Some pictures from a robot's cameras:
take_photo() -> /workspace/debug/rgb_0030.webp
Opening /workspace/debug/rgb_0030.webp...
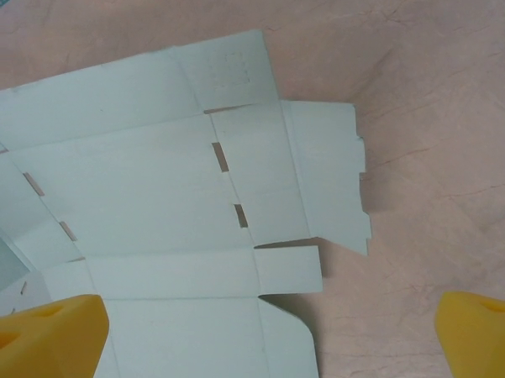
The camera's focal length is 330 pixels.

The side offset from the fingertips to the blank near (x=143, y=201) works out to 3.4 inches left.
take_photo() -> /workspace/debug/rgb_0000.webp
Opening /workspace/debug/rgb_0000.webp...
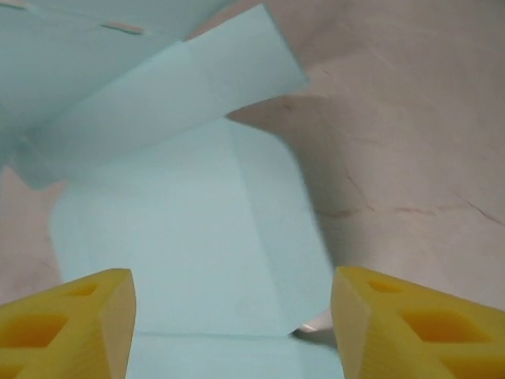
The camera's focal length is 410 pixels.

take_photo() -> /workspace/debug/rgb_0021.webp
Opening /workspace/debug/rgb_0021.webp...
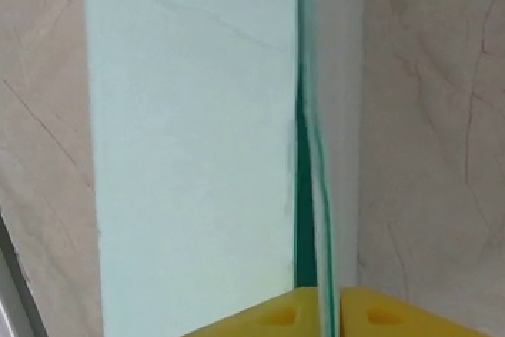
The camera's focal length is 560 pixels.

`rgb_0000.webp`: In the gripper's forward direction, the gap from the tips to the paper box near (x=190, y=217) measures 4.3 inches.
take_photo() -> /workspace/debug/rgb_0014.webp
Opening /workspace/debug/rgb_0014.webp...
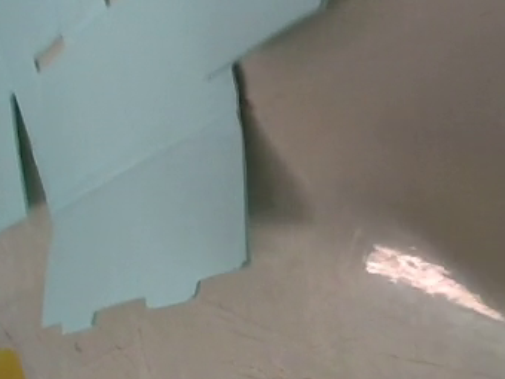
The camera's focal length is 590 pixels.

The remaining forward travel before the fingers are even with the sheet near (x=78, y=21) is 4.3 inches.
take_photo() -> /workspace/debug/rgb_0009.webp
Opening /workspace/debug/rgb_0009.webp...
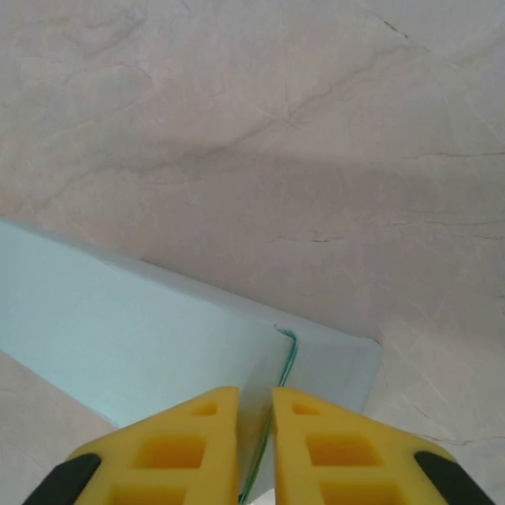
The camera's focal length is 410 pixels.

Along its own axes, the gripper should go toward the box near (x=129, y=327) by 1.4 inches left and 0.1 inches up.
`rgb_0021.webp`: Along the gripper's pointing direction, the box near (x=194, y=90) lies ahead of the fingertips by 0.9 inches.
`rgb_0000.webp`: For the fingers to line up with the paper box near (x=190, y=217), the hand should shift 0.8 inches left.
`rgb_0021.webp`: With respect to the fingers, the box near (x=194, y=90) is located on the left.
